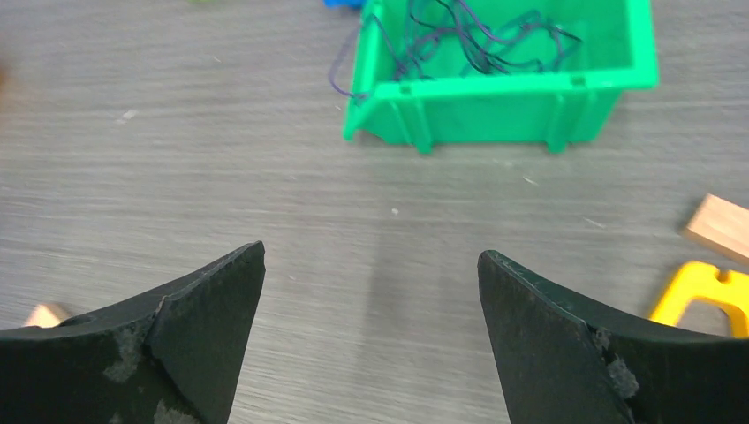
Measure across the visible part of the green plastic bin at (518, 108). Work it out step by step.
Real size ~ 18.1 cm
Edges: (353, 78), (657, 74)
Size in pixels = sqrt((657 - 353)**2 + (78 - 74)**2) = 304 px
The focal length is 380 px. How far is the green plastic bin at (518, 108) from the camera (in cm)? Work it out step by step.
Distance from the camera = focal length * real size / size in pixels = 380 * 18.1 / 304 = 22.6 cm
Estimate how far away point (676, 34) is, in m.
0.264
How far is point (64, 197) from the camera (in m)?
0.380
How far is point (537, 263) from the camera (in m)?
0.243
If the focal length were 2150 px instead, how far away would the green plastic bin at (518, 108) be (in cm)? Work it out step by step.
Distance from the camera = focal length * real size / size in pixels = 2150 * 18.1 / 304 = 128.0 cm
